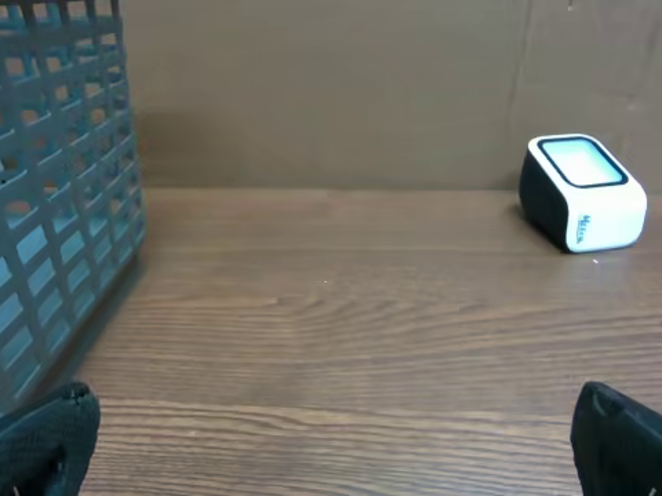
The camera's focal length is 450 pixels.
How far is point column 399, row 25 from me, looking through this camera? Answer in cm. 52.6 centimeters
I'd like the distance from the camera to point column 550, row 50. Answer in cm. 52.4 centimeters
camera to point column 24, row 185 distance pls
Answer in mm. 248 millimeters
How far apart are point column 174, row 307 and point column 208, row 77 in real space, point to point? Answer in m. 0.329 meters
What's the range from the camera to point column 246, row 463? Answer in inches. 10.5 inches
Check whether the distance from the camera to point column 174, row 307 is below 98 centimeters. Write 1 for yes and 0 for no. 1
